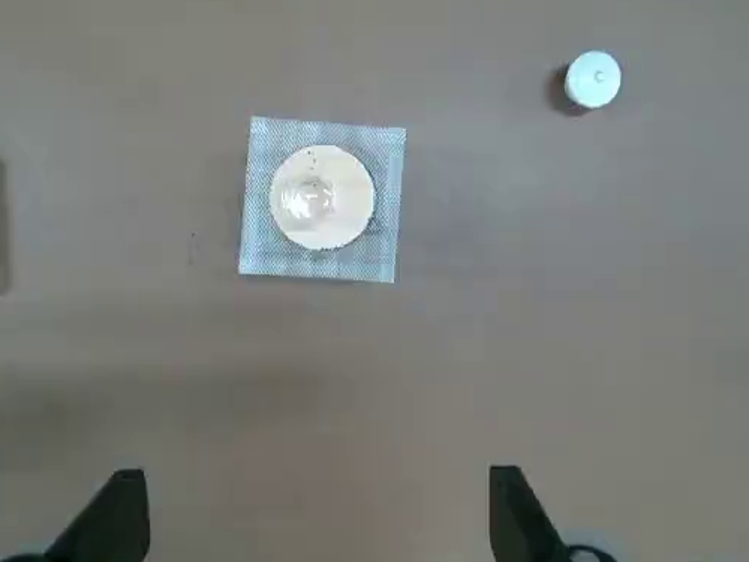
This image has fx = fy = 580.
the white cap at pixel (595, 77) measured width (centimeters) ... 5
